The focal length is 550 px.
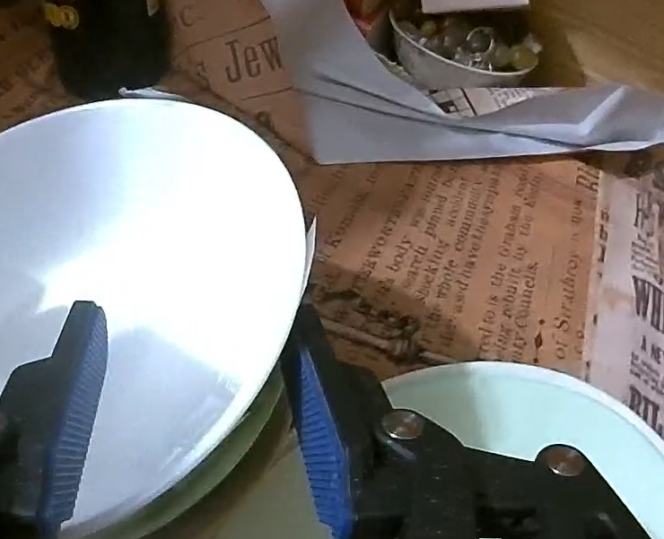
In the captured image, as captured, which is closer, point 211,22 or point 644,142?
point 211,22

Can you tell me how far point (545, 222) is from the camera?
0.990 feet

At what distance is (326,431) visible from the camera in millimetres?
89

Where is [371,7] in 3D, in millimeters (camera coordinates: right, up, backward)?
(31, 164, -328)

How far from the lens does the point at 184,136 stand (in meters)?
0.16

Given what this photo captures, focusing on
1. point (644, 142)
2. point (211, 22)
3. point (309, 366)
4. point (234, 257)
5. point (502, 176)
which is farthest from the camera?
point (644, 142)

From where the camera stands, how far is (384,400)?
0.09 m

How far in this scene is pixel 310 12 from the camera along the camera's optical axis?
302 mm

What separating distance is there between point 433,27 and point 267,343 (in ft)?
0.95

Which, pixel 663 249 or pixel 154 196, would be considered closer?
pixel 154 196

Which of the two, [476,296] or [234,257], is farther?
[476,296]

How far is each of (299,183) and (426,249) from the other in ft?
0.24

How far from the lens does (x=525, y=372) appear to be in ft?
0.61

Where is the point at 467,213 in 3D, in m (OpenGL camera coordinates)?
(0.074, 0.027, -0.290)

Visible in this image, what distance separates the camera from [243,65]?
0.949 ft

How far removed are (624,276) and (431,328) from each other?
0.14m

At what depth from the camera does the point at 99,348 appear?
10.3 cm

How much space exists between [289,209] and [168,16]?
23.1cm

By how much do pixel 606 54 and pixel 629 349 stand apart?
0.23m

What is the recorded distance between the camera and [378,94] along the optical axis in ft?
1.06

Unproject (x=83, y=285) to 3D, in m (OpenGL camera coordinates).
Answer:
(-0.082, -0.007, -0.170)

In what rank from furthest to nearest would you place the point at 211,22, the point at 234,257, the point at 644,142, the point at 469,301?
the point at 644,142 > the point at 211,22 > the point at 469,301 > the point at 234,257

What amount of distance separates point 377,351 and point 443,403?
0.05m
